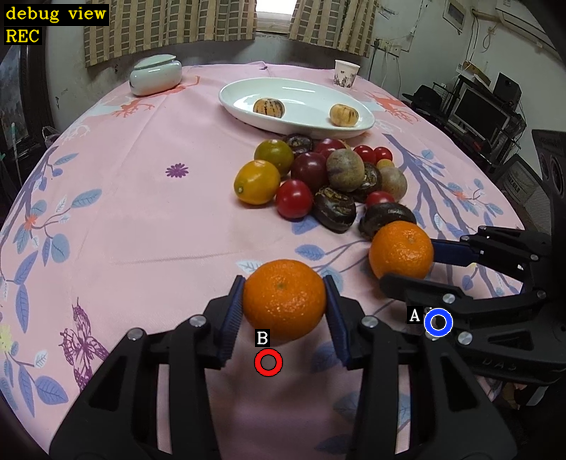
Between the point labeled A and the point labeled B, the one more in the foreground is the point labeled A.
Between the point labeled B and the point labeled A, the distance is 9.6 centimeters.
